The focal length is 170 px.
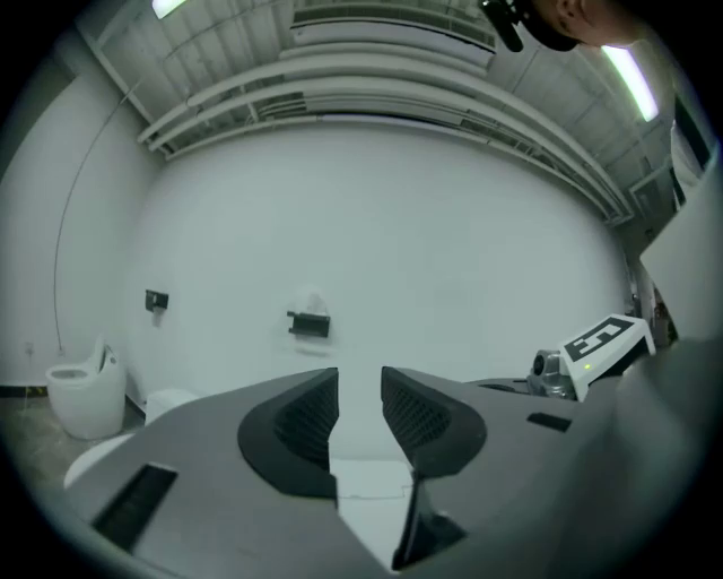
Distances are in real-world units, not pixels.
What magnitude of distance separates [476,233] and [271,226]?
1.159 m

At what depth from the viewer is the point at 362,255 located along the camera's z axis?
2.698ft

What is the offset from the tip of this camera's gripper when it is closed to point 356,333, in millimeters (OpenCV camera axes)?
(-24, 157, 642)

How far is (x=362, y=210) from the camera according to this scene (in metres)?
0.871

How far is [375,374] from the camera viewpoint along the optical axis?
0.713m

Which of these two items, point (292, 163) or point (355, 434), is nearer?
point (355, 434)

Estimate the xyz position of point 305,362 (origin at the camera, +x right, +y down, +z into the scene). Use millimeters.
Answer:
(-250, 350, 727)

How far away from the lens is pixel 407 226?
0.853 metres

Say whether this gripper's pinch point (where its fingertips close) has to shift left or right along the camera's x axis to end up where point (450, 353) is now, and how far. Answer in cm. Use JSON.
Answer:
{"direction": "right", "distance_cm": 42.1}

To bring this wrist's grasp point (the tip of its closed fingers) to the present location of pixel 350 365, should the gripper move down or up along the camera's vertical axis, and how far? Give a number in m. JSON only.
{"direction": "down", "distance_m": 0.304}

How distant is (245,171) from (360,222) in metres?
0.966

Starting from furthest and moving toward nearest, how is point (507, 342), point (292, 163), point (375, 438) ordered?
1. point (292, 163)
2. point (507, 342)
3. point (375, 438)

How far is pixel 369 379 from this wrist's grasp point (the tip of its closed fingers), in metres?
0.703

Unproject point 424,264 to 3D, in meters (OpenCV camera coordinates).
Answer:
(0.319, -0.111, 0.813)

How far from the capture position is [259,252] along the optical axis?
0.830 meters

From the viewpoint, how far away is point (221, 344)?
73.7cm

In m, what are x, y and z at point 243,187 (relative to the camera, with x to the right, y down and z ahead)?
(-0.784, -0.669, 0.923)

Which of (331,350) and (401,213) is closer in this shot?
(331,350)

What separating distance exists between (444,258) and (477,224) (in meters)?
0.346

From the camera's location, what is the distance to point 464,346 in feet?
2.392

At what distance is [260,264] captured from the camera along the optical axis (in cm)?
81.7

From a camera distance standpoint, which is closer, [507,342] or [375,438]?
[375,438]

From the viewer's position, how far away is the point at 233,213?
0.883m

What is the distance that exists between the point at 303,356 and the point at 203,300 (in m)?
0.686

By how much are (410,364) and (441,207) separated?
863 millimetres

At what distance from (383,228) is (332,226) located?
26.3cm

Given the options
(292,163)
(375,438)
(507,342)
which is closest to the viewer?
(375,438)
